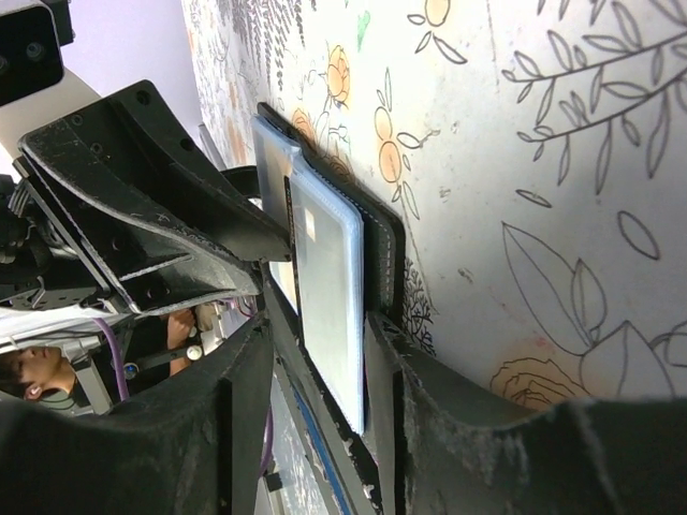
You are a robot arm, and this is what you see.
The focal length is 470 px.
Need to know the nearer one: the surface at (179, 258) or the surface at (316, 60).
The surface at (316, 60)
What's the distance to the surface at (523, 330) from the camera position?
8.8 cm
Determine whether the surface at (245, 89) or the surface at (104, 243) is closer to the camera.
The surface at (104, 243)
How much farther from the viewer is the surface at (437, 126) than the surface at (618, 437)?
6.7 cm
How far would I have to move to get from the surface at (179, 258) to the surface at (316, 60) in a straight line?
10.7 cm
